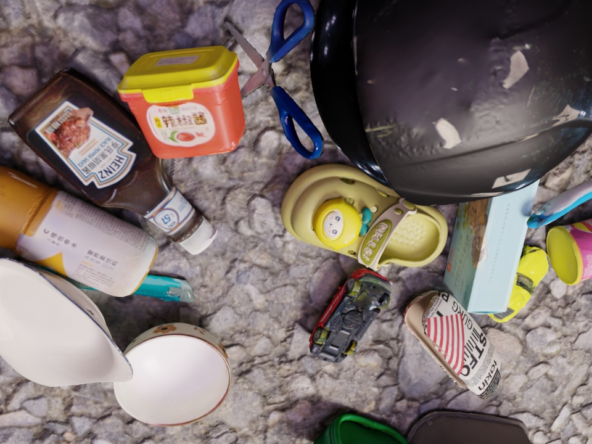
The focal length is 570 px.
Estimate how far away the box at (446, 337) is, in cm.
69.5
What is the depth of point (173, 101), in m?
0.45
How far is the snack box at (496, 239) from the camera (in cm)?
62.2
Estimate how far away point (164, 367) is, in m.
0.56
